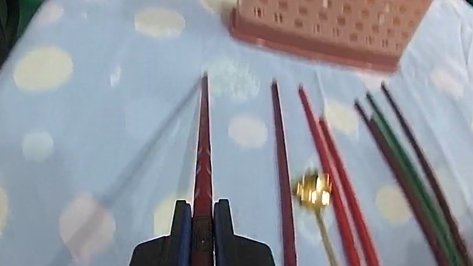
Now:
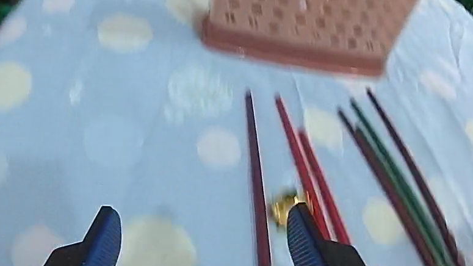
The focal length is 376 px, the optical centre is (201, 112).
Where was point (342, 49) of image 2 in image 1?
[360, 46]
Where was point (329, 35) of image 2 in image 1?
[349, 32]
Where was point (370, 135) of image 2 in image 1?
[384, 126]
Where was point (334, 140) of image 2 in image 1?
[351, 129]
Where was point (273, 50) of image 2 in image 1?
[296, 44]
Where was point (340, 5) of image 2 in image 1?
[359, 5]
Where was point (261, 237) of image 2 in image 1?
[286, 213]
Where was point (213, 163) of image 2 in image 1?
[242, 145]
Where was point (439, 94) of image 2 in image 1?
[448, 91]
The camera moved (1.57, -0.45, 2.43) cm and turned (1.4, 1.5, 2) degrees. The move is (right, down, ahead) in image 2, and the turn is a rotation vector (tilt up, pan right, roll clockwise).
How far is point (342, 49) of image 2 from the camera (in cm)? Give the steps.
Same point in image 1: (360, 46)
Lens distortion: too large to triangulate
Estimated depth ≈ 32.1 cm
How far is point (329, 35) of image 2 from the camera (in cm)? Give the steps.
Same point in image 1: (349, 32)
Lens distortion: too large to triangulate
Estimated depth ≈ 30.9 cm
